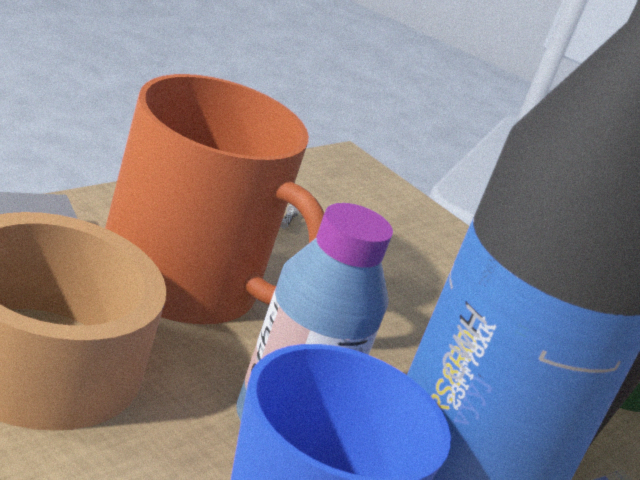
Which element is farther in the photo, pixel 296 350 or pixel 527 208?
pixel 296 350

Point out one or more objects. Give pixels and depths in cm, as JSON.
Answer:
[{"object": "mug", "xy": [210, 191], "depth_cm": 57.1}]

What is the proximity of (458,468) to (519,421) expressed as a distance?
33 mm

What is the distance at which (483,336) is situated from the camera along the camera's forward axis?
1.444 feet

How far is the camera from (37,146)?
7.613 ft

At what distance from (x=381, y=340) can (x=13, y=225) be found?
8.10 inches

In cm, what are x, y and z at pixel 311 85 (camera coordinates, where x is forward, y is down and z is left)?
(298.2, -37.5, 2.1)

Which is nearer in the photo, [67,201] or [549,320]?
[549,320]

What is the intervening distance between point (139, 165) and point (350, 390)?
0.575 feet

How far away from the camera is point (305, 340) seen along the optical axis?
520mm

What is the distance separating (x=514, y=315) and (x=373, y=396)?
0.229ft

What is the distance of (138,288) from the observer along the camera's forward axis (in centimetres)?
54.8

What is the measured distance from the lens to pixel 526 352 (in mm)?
433

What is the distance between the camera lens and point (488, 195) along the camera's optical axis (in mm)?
441

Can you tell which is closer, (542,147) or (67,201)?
(542,147)

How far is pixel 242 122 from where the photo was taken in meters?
0.64

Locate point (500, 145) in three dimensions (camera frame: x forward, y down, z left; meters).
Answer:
(1.772, -0.136, -0.260)

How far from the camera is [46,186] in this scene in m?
2.21
